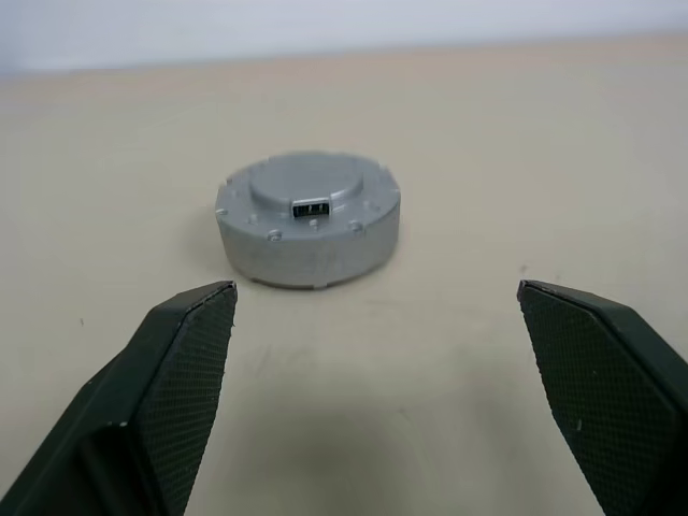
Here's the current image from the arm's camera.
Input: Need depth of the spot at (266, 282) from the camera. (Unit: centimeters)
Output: 19.2 cm
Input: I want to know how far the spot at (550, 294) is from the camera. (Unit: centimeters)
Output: 8.9 cm
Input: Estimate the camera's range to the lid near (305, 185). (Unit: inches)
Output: 7.2 in
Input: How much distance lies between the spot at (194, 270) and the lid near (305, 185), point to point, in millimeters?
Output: 67 mm
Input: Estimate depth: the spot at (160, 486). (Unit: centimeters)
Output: 6.1 cm
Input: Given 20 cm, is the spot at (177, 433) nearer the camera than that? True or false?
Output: true
